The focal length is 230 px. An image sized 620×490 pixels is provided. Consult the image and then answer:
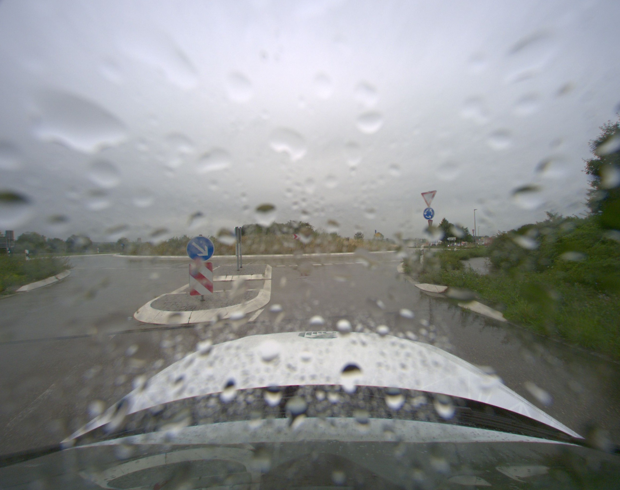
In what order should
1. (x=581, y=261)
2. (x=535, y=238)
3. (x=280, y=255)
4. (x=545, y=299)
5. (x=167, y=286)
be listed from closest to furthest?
(x=545, y=299) < (x=167, y=286) < (x=581, y=261) < (x=535, y=238) < (x=280, y=255)

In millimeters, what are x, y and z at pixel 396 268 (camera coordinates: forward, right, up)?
(11992, 4265, -1280)

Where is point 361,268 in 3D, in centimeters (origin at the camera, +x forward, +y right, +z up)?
(1238, 253, -132)

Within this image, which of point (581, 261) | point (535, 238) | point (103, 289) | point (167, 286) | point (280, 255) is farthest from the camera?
point (280, 255)

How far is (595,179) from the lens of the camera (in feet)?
25.4

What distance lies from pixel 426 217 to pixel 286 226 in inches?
1215

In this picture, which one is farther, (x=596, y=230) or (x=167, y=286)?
(x=596, y=230)

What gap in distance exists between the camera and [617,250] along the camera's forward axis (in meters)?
6.51

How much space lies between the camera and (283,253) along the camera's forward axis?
72.8 ft

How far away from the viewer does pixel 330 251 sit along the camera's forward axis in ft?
78.0

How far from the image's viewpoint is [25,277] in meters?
8.78

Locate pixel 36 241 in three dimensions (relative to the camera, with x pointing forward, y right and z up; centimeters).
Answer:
(4651, -5578, 46)

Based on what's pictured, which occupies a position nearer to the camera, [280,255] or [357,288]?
[357,288]

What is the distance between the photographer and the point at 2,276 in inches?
332

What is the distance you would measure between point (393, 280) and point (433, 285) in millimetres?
1974

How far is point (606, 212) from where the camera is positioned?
6.89 meters

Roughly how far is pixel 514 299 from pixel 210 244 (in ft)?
21.2

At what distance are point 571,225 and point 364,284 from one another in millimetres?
7783

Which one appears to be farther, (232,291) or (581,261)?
(581,261)

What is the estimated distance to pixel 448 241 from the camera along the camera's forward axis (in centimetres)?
5144

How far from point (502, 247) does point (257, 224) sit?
3670 centimetres

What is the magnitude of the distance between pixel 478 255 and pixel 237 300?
20.3 metres

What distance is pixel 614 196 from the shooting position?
804 centimetres
